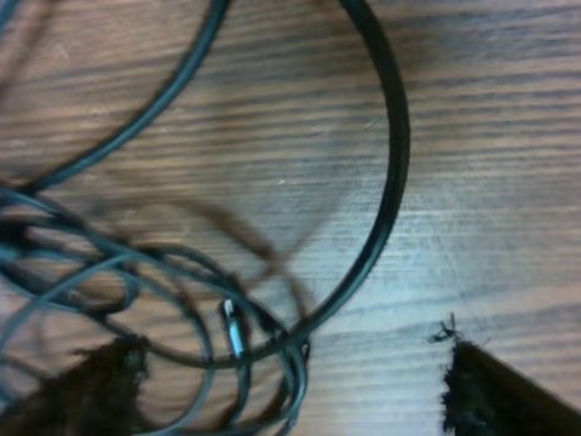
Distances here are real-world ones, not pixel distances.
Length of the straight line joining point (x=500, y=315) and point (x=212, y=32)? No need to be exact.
0.14 metres
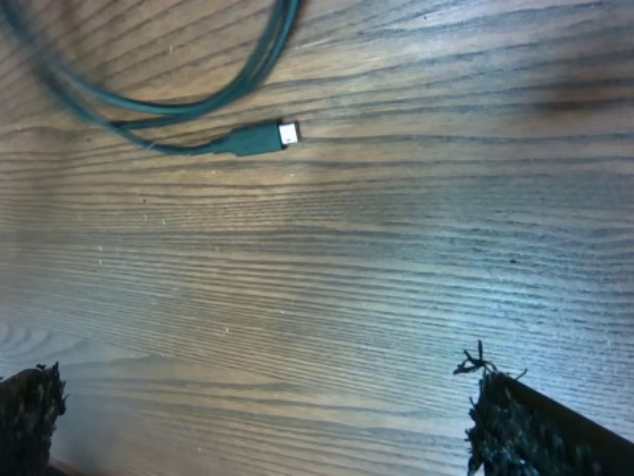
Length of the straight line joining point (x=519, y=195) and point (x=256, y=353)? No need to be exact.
0.15 metres
